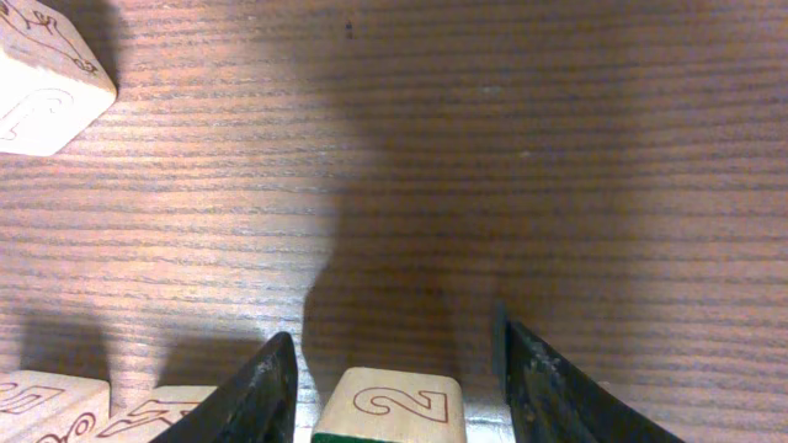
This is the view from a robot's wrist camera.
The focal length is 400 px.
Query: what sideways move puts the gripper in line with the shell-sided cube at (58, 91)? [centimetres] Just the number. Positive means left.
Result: 7.9
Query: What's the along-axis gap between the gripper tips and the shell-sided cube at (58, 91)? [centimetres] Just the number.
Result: 2.6
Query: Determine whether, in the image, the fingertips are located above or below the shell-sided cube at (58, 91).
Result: below
